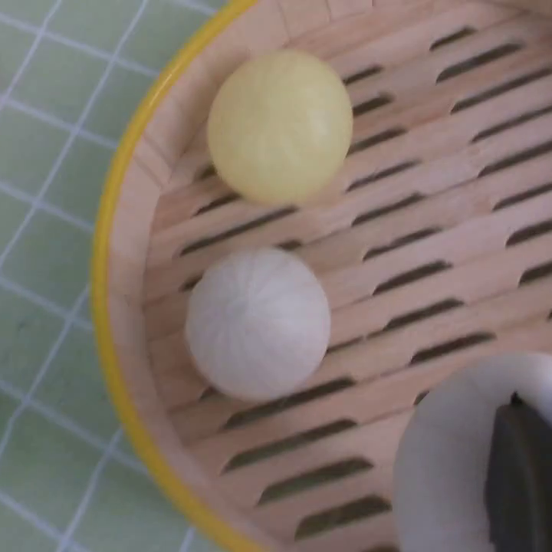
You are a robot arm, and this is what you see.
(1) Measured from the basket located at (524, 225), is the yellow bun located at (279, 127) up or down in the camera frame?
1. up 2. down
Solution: 1
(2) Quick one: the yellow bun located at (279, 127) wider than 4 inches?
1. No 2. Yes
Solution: 1
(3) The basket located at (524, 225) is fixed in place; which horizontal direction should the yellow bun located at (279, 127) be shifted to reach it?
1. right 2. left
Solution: 1
